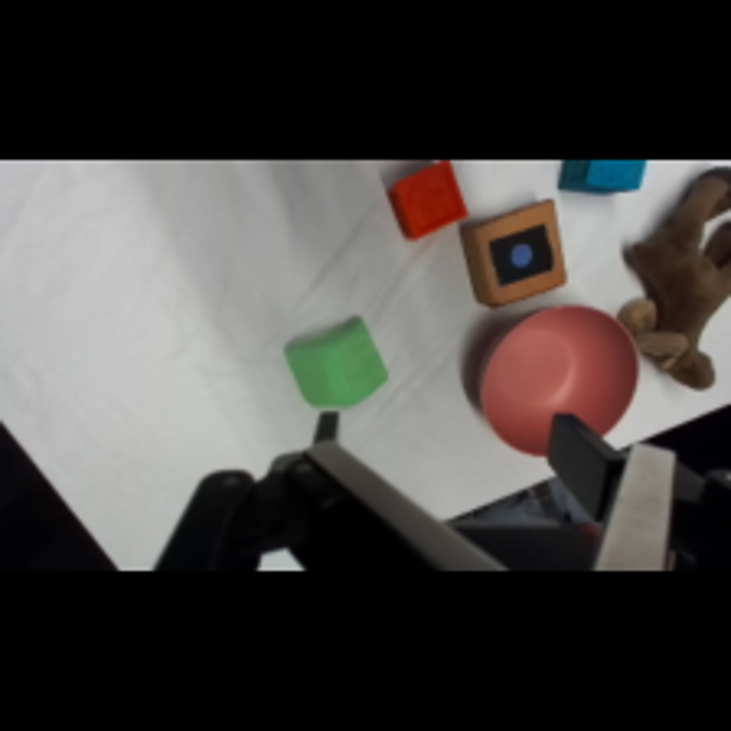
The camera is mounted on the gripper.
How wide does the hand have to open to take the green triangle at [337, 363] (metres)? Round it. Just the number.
0.10
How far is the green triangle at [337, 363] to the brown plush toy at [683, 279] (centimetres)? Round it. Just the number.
38
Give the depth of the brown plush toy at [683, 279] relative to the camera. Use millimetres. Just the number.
421
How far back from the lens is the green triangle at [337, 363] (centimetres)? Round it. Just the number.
42
